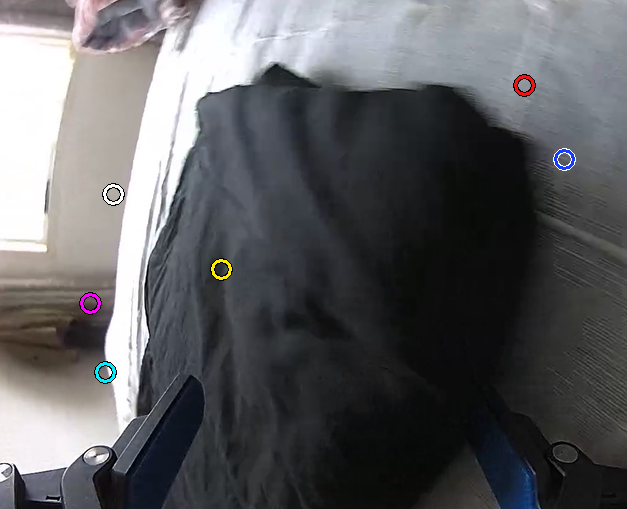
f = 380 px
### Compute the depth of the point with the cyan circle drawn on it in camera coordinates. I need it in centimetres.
approximately 219.9 centimeters

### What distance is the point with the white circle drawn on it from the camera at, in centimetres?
approximately 234.2 centimeters

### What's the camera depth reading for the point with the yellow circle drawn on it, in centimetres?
approximately 20.0 centimeters

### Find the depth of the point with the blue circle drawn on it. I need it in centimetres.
approximately 8.8 centimeters

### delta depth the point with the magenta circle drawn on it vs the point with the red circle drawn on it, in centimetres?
approximately 217.4 centimeters

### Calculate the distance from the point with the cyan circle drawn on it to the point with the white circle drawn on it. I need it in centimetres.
approximately 122.9 centimeters

